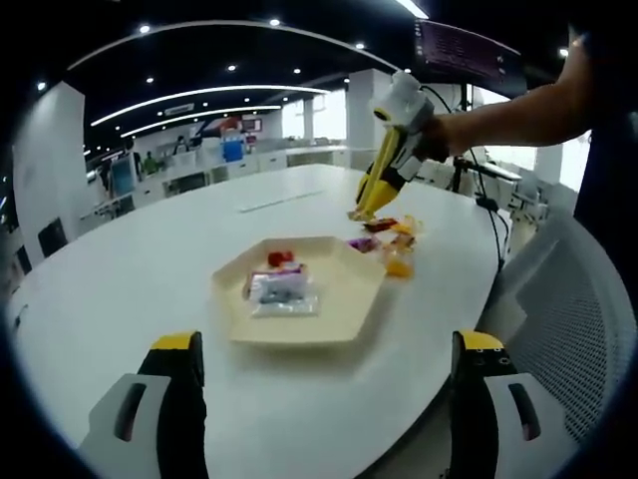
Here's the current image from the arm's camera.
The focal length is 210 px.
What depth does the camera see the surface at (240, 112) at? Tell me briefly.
Roughly 208.9 inches.
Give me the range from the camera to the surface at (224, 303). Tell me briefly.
I'd say 8.8 inches.
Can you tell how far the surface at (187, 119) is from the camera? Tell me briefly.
That's 180.7 inches.
